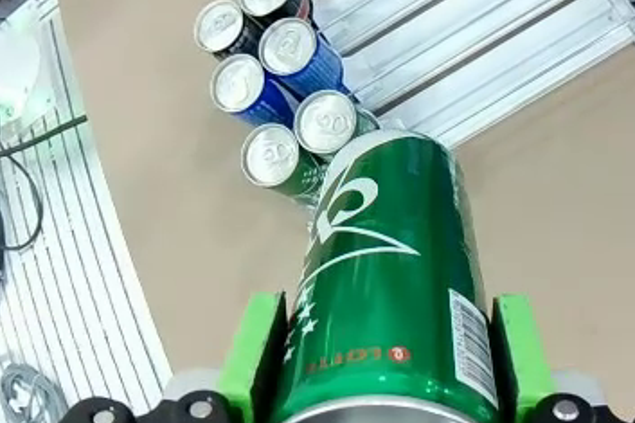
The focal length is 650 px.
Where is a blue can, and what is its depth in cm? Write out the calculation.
Pixel: (243, 89)
Edges: (232, 114), (272, 79)
Span in pixels = √((272 - 232)² + (114 - 79)²) = 53 px
Real span ≈ 4.5 cm
Depth = focal length × real span / span in pixels = 650 × 4.5 / 53 = 55.2 cm
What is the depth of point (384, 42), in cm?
66.0
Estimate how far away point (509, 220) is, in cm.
59.0
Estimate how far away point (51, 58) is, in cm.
97.6
